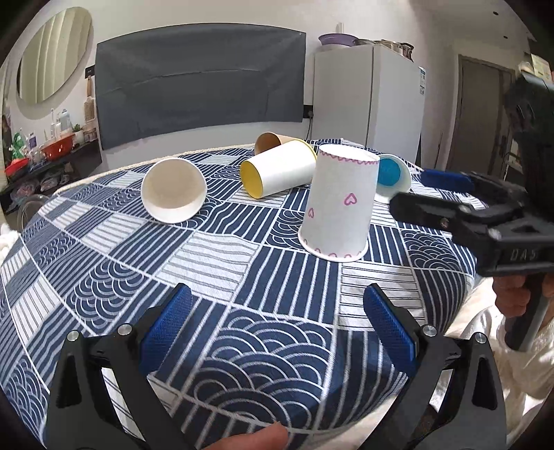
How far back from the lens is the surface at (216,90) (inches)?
35.2
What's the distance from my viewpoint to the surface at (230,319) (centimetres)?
13.1
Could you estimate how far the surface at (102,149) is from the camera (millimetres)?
774
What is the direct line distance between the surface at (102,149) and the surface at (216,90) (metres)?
0.672
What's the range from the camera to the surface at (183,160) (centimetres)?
20.3
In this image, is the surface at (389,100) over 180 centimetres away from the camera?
Nope.
